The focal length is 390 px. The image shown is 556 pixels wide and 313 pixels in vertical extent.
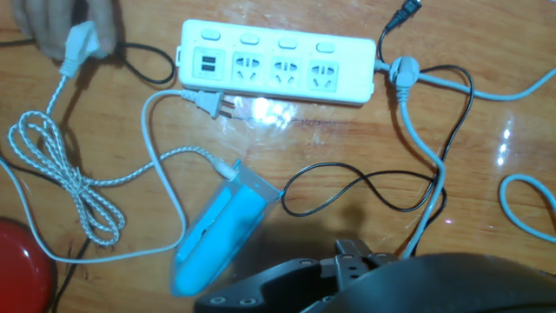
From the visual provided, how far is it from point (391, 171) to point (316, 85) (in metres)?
0.141

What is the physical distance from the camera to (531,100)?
0.491 meters

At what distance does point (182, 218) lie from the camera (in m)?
0.438

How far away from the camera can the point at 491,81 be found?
0.485 metres

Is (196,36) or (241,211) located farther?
(196,36)

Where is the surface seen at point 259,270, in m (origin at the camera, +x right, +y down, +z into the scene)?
(-0.029, 0.135, 0.473)

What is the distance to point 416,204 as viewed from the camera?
1.586 ft

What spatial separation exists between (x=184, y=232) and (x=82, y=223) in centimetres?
11.8

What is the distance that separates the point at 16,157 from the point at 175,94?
0.628ft

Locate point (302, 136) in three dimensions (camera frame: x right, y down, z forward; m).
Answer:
(0.023, -0.026, 0.470)

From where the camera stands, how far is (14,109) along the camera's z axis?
0.445m

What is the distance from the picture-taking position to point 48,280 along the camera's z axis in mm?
437

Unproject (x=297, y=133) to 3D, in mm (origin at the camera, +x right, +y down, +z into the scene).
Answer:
(17, -30, 469)

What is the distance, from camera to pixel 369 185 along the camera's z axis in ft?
1.566

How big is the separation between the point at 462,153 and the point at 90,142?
0.444 meters

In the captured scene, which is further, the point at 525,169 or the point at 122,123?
the point at 525,169

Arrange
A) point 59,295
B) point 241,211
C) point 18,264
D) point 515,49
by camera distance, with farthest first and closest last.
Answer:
point 515,49 > point 59,295 > point 18,264 > point 241,211

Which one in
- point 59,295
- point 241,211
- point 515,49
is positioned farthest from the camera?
point 515,49

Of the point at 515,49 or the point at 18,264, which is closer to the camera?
the point at 18,264

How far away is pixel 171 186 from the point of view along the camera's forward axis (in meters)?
0.462

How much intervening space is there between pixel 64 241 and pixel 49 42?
8.71 inches

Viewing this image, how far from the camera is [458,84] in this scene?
474 mm

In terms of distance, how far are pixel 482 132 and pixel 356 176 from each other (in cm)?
16.7
